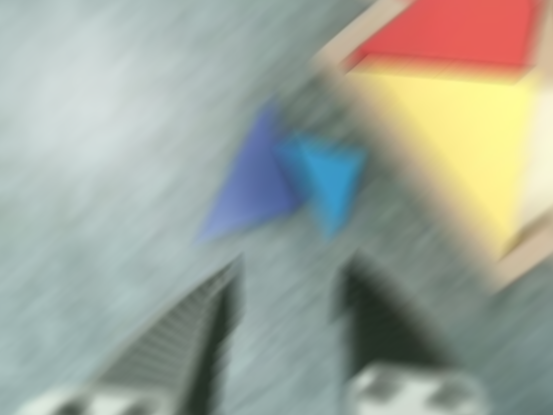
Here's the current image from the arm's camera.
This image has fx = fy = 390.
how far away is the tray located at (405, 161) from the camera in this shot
16 centimeters.
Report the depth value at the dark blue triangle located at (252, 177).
16 centimeters.
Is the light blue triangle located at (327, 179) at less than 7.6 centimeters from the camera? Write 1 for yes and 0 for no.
0
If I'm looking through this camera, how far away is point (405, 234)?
16 centimeters.
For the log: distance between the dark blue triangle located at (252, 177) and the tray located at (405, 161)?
6 centimeters.
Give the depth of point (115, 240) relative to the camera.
17 centimeters.
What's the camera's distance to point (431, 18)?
15 centimeters.
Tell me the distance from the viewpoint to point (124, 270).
17 centimeters.
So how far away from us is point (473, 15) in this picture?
15 centimeters.
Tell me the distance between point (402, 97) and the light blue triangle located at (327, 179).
4 centimeters.
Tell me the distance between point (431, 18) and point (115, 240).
16 centimeters.
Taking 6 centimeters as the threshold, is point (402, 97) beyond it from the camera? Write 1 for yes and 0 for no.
1
